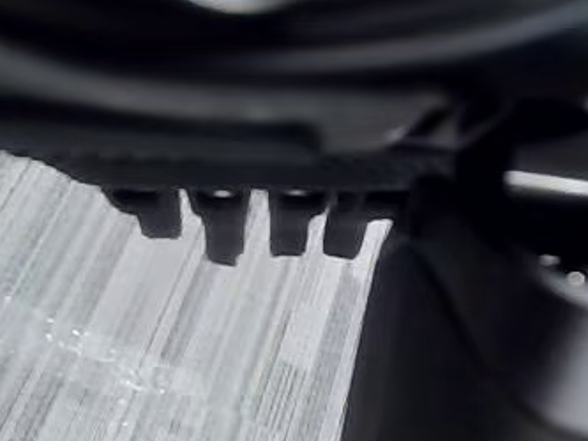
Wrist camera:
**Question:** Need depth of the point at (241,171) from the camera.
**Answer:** 2.5 inches.

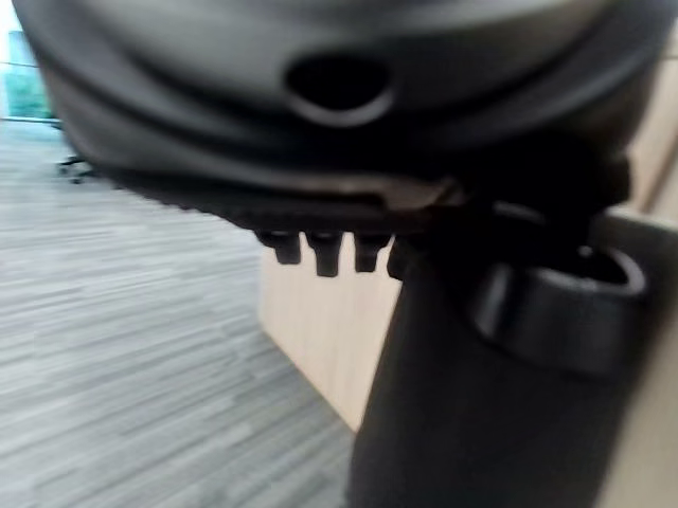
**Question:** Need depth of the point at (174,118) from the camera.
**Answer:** 2.4 inches.

